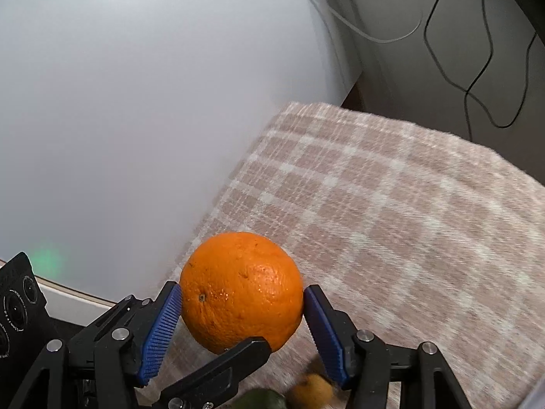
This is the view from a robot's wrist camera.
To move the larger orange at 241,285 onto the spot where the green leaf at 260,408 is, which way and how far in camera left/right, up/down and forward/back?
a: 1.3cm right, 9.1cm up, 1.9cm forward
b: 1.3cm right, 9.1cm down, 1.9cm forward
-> b
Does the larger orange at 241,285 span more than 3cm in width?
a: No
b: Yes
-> b
